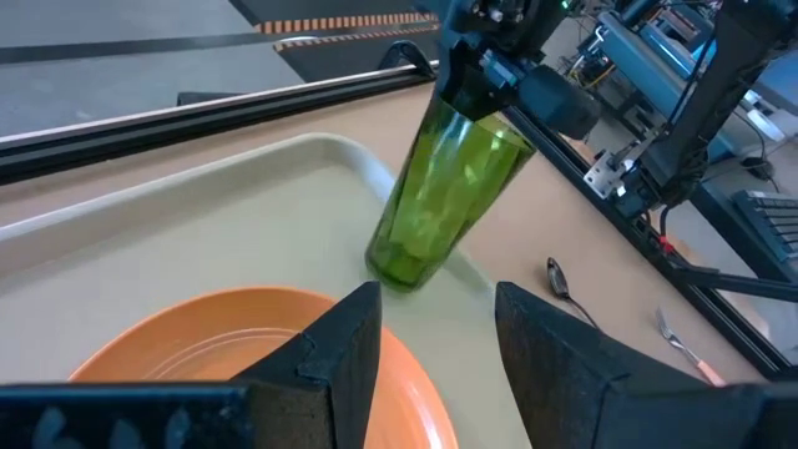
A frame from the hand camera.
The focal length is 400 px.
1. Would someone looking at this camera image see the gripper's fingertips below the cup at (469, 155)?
Yes.
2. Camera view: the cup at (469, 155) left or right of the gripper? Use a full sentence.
To center on the cup at (469, 155), the arm must translate right.
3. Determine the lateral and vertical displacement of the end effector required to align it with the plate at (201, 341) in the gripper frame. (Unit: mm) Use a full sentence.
In the gripper's frame, pointing the fingers straight at the plate at (201, 341) calls for a shift of 145 millimeters to the left and 106 millimeters down.
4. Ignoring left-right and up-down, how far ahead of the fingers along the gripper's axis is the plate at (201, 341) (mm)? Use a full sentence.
The fingertips would draw level with the plate at (201, 341) after a forward move of 129 millimeters.
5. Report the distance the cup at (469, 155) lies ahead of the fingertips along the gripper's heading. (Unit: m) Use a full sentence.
The remaining forward travel before the fingers are even with the cup at (469, 155) is 0.191 meters.
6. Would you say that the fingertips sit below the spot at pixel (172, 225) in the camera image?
Yes.
